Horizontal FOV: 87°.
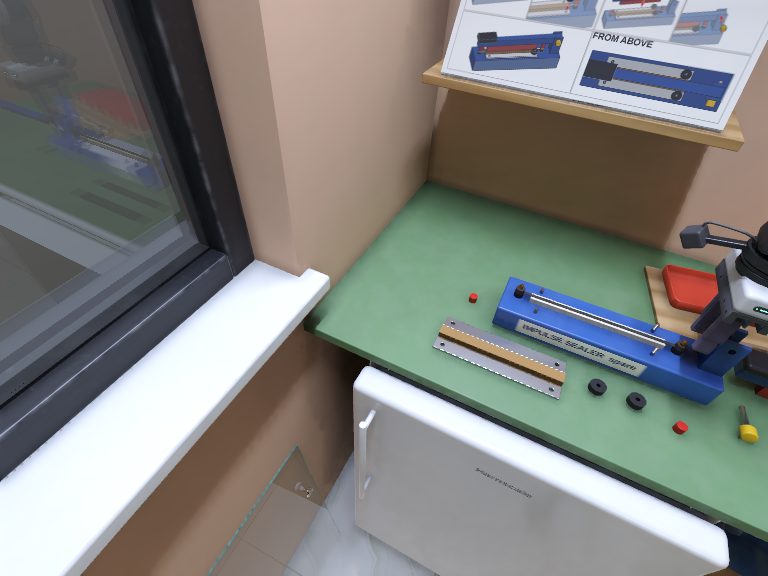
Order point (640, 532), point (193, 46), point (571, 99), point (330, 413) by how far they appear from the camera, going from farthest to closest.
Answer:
1. point (330, 413)
2. point (571, 99)
3. point (640, 532)
4. point (193, 46)

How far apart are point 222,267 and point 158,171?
2.13 meters

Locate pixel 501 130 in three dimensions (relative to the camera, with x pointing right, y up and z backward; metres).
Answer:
(0.262, 0.351, -0.894)

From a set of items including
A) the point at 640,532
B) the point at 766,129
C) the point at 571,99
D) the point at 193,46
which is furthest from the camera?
the point at 766,129

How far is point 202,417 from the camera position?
46.8cm

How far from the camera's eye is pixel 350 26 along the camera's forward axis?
0.52 m

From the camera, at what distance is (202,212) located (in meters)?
0.56

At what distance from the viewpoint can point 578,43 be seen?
600 mm

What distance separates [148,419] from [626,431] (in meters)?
0.64

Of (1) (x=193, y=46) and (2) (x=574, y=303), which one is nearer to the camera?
(1) (x=193, y=46)

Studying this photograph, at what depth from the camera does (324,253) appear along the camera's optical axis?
68.5 centimetres

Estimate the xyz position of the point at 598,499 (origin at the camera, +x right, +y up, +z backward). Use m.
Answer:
(0.294, -0.290, -0.550)

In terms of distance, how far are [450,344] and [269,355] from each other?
0.966 ft

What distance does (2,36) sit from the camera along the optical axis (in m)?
1.53

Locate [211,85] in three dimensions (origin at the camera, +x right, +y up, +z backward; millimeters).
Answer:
(-200, 234, -465)

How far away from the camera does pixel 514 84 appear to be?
0.64 m

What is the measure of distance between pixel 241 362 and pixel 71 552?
0.769ft

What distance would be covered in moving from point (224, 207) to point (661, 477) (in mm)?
696

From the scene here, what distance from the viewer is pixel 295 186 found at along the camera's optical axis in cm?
53.9

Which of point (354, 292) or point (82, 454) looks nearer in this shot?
point (82, 454)

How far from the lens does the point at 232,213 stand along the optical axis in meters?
0.57

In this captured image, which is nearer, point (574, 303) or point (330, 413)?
point (574, 303)

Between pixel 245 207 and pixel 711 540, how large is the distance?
2.530ft
